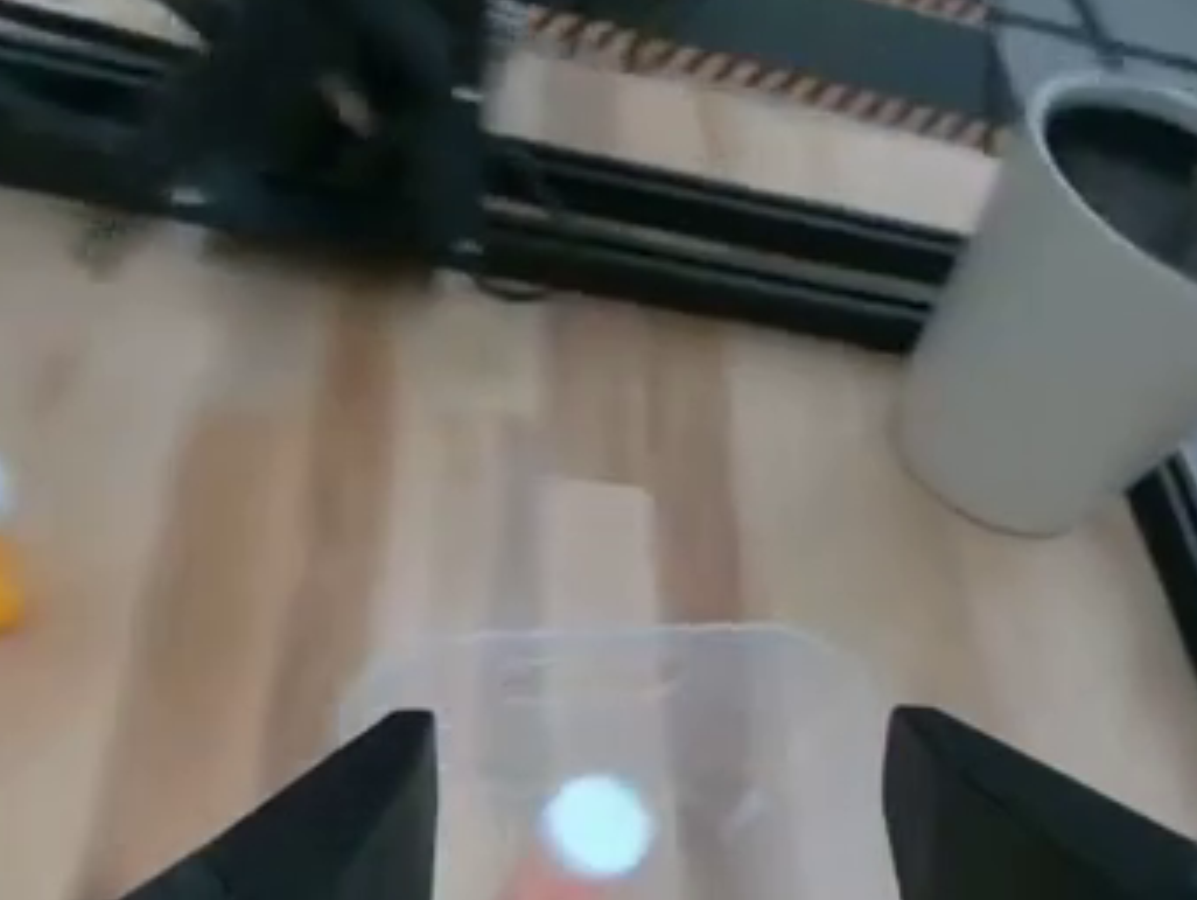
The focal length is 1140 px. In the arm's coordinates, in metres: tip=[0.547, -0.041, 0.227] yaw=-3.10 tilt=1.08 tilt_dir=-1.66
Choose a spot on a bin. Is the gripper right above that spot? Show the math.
Bin: at (579, 653)
Where the gripper would land: below the image
Error right in the image ≈ 0.064 m
Error up in the image ≈ 0.171 m
Image right, in the arm's axes = (cos(yaw), sin(yaw)) = (cos(-3.10), sin(-3.10)) = (-0.999, -0.042)
Image up, in the arm's axes = (-sin(yaw), cos(yaw)) = (0.042, -0.999)
Move = error right × image right + error up × image up = 0.064 × (-0.999, -0.042) + 0.171 × (0.042, -0.999) = (-0.057, -0.174) m
Goal = tip + move = (0.547, -0.041) + (-0.057, -0.174) = (0.490, -0.215) m
Length of the move = √((-0.057)² + (-0.174)²) = 0.183 m
Lined up (within 0.02 m)? 0.183 ≥ 0.02, so no
